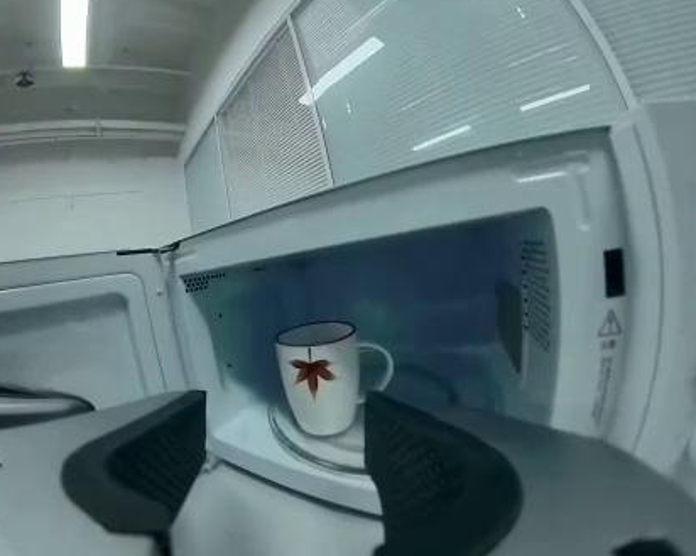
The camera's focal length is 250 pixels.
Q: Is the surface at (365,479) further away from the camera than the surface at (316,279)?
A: no
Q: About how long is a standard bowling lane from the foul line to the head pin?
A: It is about 18 metres (60 feet) long.
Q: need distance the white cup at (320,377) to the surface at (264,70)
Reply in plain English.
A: That's roughly 71.0 inches.
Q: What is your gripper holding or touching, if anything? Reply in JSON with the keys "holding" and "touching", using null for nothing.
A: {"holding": null, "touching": null}
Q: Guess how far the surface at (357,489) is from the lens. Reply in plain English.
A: 6.7 inches.
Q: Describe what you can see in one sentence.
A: A white mug with a red leaf design sits on the glass turntable of an open white microwave, with my gripper's two dark-padded jaws open in front of it.
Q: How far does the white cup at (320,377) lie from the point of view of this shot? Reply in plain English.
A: Roughly 8.0 inches.
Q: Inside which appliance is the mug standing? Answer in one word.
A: Microwave
